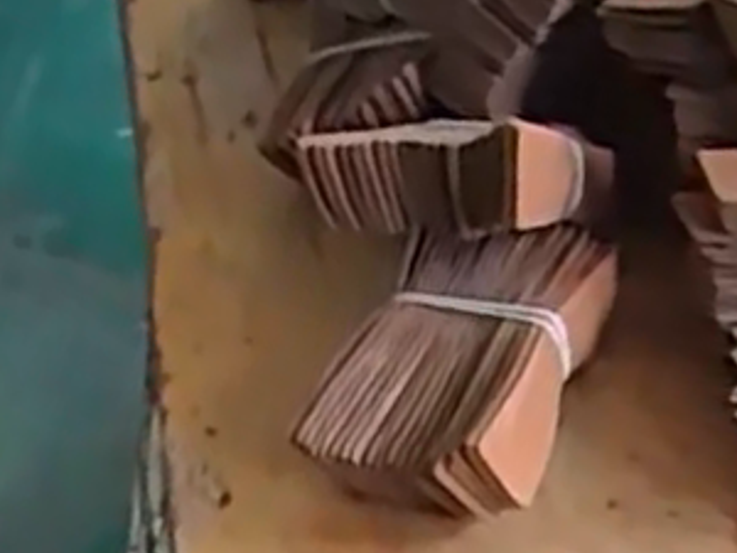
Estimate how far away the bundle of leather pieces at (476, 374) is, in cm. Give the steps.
Edge pixels: (566, 226), (447, 517)
Real size ≈ 10.5 cm
Apparent size = √((566 - 447)² + (517 - 226)²) = 314 px
Focal length ≈ 1630 px
Depth = focal length · real size / apparent size = 1630 · 10.5 / 314 = 54.5 cm
